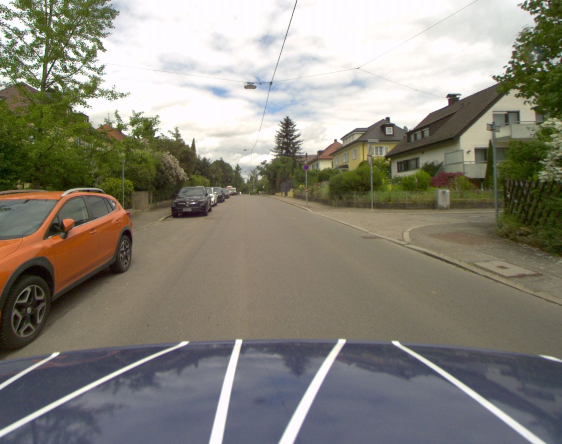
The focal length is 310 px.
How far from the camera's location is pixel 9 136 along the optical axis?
659 cm

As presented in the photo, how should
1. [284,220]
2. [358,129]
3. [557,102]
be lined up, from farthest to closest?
[358,129]
[284,220]
[557,102]

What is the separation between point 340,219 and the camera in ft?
53.0

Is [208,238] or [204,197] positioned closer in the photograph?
[208,238]

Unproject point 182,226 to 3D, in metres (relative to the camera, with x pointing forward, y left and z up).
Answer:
(12.71, 4.26, -0.21)

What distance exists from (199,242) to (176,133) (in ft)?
168

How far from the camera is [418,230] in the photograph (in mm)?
11768

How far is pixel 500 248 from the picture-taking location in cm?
827

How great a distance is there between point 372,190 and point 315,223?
5.35 metres

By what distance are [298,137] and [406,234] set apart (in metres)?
68.2

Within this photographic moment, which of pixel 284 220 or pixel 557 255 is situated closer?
pixel 557 255

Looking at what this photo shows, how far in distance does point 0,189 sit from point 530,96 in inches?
534

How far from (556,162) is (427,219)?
33.7ft

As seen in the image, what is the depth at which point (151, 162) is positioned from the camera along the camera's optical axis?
17891mm

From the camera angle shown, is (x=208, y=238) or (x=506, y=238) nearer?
(x=506, y=238)

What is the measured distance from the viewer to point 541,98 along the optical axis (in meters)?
8.69

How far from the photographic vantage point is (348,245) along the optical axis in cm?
947

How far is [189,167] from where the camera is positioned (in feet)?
81.8

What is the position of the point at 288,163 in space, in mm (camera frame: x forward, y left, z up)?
(56596, -1049, 10944)

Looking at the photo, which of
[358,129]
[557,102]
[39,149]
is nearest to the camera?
[39,149]

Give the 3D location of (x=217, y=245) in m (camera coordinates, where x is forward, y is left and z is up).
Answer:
(8.76, 1.89, -0.66)

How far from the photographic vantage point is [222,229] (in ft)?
38.9

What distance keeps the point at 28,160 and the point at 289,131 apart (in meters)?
73.6
